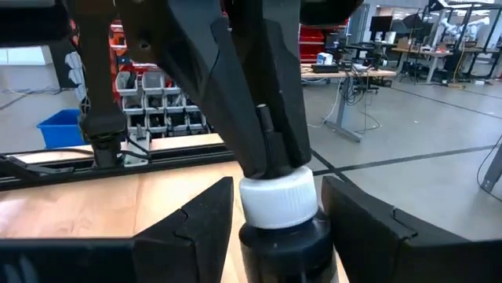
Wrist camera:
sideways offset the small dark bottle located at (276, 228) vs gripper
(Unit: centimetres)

0.3 cm to the left

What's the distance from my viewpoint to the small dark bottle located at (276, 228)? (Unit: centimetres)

8.1 cm

